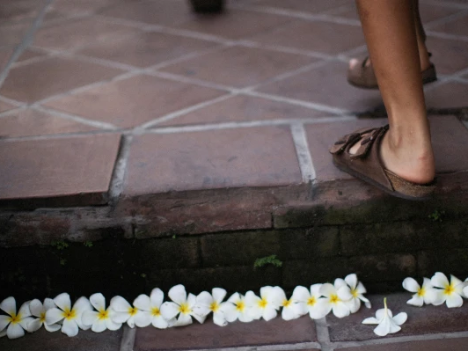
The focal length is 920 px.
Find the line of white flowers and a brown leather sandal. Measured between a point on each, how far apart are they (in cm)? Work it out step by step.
Line of white flowers: pixel (170, 310), depth ≈ 146.7 cm
Brown leather sandal: pixel (375, 164), depth ≈ 142.2 cm
Offset across the image ≈ 39.5 cm
Depth offset = 146.7 - 142.2 = 4.5 cm
Distance = sqrt(offset across the image^2 + depth offset^2) = sqrt(39.5^2 + 4.5^2) = 39.8 cm
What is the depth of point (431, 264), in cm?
152.8
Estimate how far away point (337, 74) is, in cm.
184.9
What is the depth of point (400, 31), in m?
1.32
